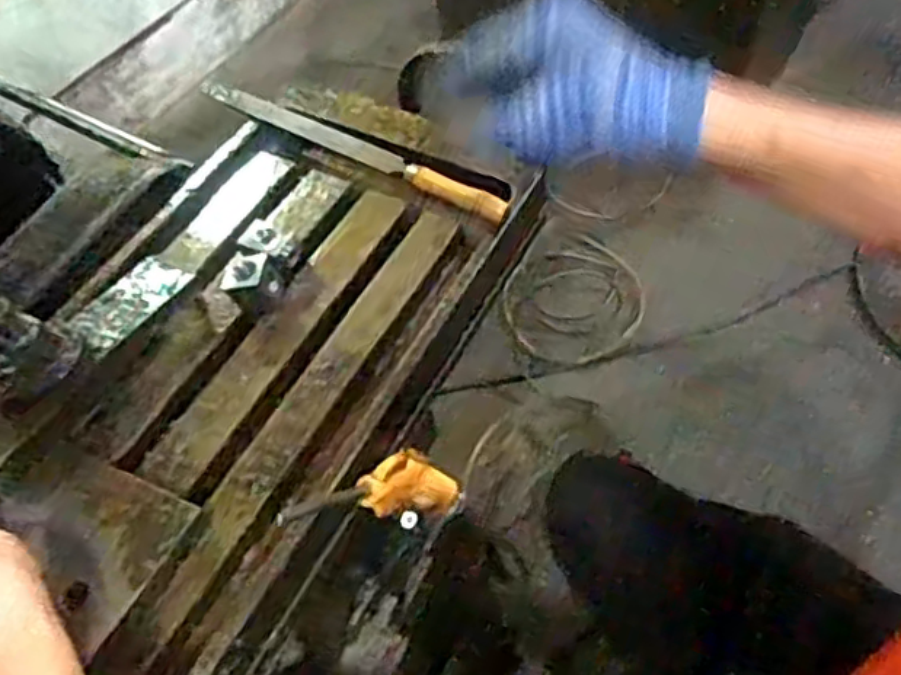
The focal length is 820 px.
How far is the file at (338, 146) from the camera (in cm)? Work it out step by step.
Opposite edges: (206, 88), (506, 216)
Physical span ~ 25.5 cm
Span in the image = sqrt((506 - 206)**2 + (216 - 88)**2) = 326 px
Distance = focal length * physical span / span in the image = 820 * 25.5 / 326 = 64.1 cm
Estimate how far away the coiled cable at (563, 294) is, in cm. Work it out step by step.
Opposite edges: (606, 245), (532, 366)
Physical span ~ 27.8 cm
Span in the image = sqrt((606 - 532)**2 + (366 - 245)**2) = 142 px
Distance = focal length * physical span / span in the image = 820 * 27.8 / 142 = 160.5 cm
